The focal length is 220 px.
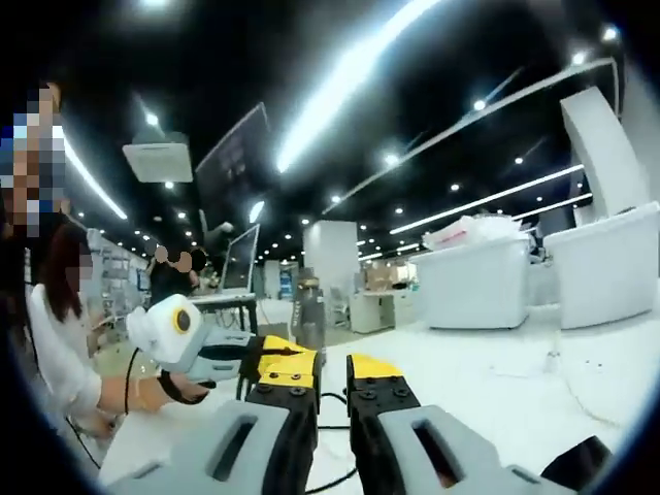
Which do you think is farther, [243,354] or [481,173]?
[481,173]

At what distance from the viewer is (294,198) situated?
4597 mm

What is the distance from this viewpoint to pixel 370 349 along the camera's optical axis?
59.4 centimetres

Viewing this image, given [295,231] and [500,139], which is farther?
[295,231]

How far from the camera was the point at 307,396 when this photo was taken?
64mm

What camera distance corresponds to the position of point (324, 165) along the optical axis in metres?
3.56

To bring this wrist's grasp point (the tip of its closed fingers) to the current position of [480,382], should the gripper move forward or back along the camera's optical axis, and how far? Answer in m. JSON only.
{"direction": "forward", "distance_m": 0.132}

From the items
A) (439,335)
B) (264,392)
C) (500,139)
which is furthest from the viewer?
(500,139)

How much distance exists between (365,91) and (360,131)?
2.449 ft

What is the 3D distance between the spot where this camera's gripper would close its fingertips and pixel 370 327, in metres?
3.95

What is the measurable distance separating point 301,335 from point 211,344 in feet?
0.95

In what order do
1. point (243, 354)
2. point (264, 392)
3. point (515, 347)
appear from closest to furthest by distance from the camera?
point (264, 392), point (243, 354), point (515, 347)

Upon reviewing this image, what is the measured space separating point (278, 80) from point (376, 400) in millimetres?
2501

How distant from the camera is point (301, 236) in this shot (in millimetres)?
5746

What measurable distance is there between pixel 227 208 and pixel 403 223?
5010 mm

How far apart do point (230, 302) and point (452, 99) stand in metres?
3.02

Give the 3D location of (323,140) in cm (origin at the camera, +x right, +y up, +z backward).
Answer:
(-24.1, 160.0, -295.3)

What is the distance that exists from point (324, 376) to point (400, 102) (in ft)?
9.35

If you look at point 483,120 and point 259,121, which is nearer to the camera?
point 259,121

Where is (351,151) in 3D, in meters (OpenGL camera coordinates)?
(0.183, 1.547, -3.216)

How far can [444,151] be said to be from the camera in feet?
10.05

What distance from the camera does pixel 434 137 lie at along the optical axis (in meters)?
2.55

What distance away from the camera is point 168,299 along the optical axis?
0.579 feet

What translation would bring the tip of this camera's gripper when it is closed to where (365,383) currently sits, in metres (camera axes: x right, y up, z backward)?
(-0.001, 0.001, 0.052)

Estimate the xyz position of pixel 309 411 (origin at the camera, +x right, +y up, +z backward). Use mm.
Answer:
(-10, -53, -56)

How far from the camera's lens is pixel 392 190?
14.617 ft

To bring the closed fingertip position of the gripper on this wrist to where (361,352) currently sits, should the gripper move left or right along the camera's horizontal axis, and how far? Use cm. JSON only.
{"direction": "right", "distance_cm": 5.1}
